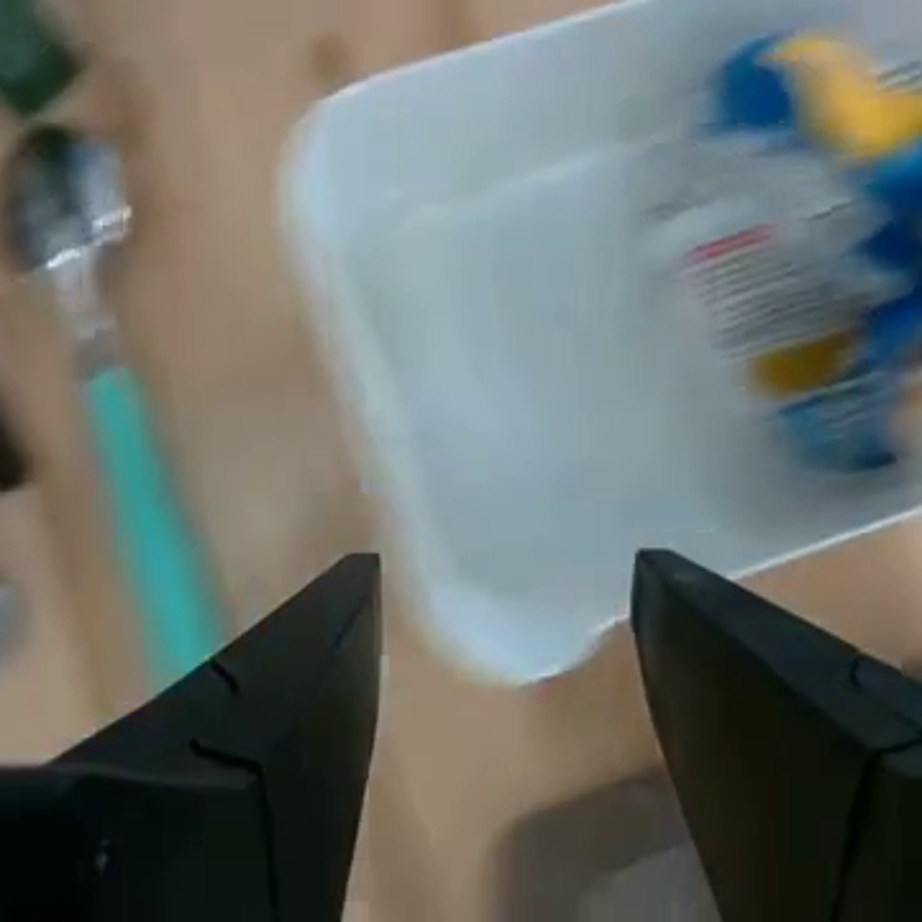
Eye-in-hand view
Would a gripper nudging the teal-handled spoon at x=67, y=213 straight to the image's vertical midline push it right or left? right
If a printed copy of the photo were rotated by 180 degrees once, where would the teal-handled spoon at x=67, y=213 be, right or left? right
